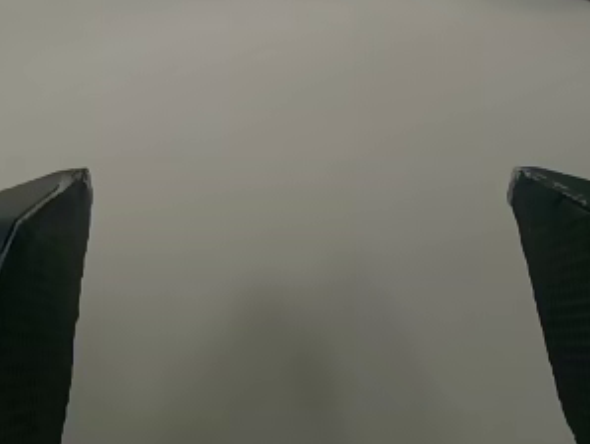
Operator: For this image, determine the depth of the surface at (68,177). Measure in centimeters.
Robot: ~9.4 centimeters
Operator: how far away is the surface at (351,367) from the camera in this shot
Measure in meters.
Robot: ~0.128 meters
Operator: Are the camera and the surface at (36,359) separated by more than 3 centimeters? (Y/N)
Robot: Y
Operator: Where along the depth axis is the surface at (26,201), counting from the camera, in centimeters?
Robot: ~8.3 centimeters
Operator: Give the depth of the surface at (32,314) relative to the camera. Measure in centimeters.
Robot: ~7.7 centimeters
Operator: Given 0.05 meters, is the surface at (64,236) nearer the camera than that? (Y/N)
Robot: N
